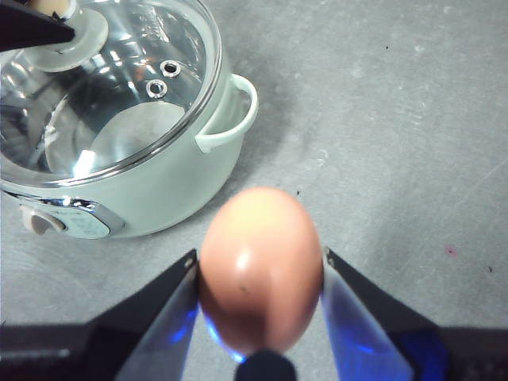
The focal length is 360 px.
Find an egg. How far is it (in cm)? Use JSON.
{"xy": [259, 255], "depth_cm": 10.4}
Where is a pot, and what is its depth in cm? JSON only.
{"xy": [125, 118], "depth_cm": 42.4}
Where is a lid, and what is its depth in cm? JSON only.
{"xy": [92, 103], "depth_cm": 41.5}
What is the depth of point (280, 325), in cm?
10.4
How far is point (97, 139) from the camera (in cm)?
41.3
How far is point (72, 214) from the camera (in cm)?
29.1
